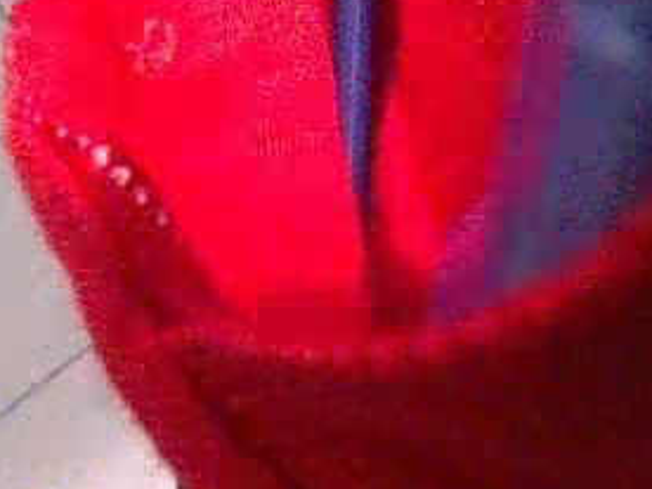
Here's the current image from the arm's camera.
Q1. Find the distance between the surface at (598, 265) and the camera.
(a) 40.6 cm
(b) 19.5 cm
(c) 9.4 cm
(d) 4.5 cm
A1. (d)

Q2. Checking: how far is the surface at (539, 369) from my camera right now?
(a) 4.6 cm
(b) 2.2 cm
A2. (a)

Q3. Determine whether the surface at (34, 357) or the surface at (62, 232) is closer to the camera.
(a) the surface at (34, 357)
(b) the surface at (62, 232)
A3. (b)

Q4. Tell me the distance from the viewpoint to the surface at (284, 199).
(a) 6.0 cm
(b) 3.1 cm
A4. (a)

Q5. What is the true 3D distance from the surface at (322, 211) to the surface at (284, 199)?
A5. 0.3 cm

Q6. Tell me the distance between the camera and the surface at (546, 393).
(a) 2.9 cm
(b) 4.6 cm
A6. (b)

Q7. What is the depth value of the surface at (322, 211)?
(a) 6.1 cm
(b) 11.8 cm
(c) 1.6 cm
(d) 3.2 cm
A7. (a)

